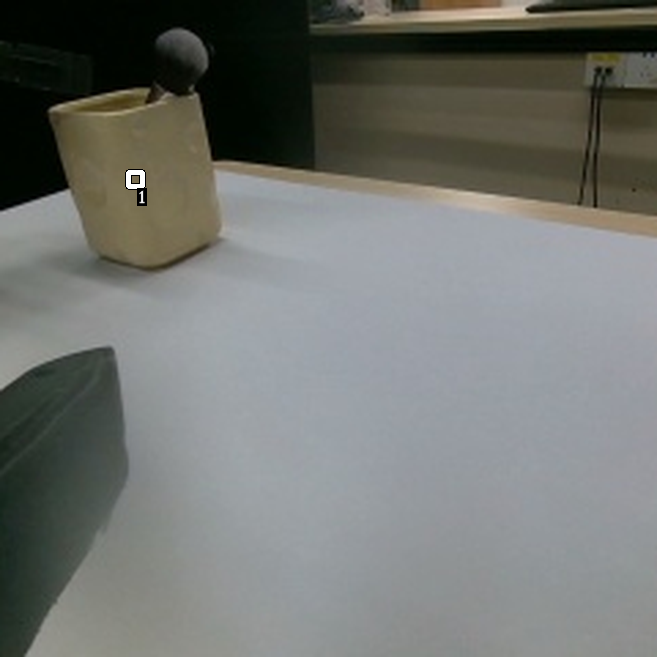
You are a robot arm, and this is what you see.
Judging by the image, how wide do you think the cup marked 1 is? About 3.8 inches
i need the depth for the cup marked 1 About 15.2 inches
